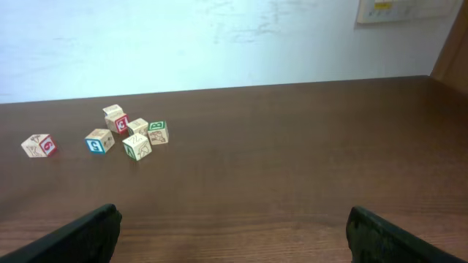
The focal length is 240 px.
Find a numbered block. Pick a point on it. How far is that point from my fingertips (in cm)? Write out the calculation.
Where the fingertips would meet: pixel (231, 217), depth ≈ 9.5 cm
Numbered block: pixel (137, 145), depth ≈ 38.1 cm
Forward = object depth − fingertip depth = 38.1 − 9.5 = 28.6 cm
Right of the fingertips ≈ -15.2 cm
Down from the fingertips ≈ -1.1 cm
Straight-line distance = √(forward² + right² + down²) = √(28.6² + (-15.2)² + (-1.1)²) = 32.4 cm
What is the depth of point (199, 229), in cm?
27.9
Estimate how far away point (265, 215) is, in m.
0.292
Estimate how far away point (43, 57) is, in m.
0.556
